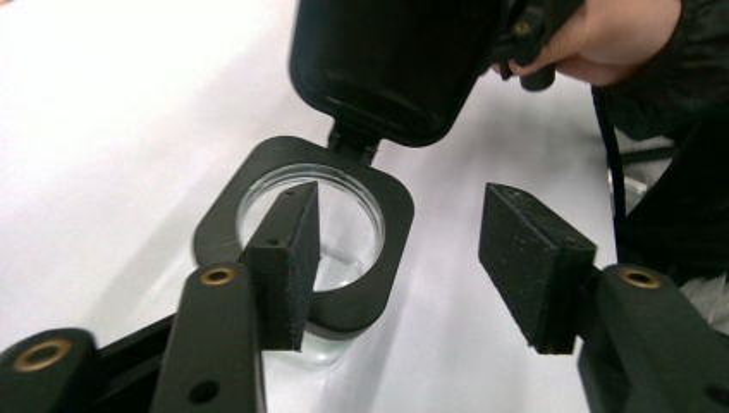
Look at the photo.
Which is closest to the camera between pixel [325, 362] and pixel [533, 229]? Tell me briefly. Pretty sure it's pixel [533, 229].
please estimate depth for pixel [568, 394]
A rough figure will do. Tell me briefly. The depth is 8 inches.
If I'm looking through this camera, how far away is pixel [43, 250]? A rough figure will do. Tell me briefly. The depth is 8 inches.
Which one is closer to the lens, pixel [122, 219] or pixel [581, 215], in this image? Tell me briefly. Pixel [122, 219], by the look of it.
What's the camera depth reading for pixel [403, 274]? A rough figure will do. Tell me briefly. Roughly 9 inches.
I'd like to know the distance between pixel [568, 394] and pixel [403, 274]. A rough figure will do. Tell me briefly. I'd say 4 inches.
